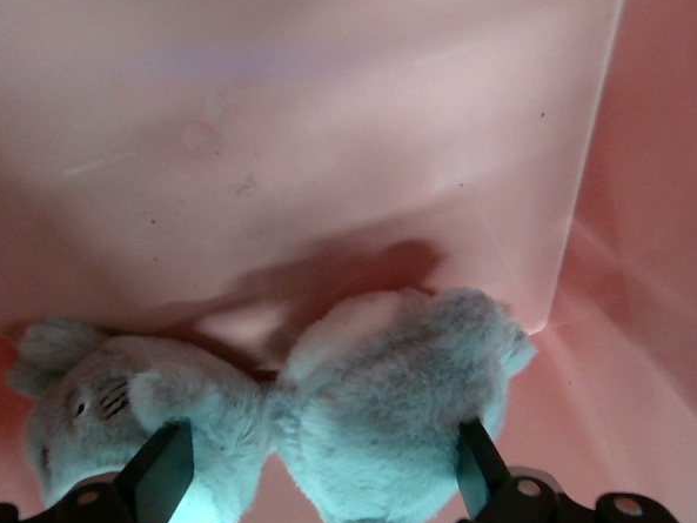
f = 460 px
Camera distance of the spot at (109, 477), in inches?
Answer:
Approx. 4.9 inches.
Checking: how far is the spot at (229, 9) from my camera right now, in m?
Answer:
Approx. 0.099 meters.
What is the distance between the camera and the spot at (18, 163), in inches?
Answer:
Approx. 4.8 inches.
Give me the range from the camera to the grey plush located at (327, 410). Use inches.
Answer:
Approx. 5.3 inches.
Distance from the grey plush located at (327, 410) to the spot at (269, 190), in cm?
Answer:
Approx. 6.8 centimeters.
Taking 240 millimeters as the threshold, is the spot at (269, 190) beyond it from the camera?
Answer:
No.
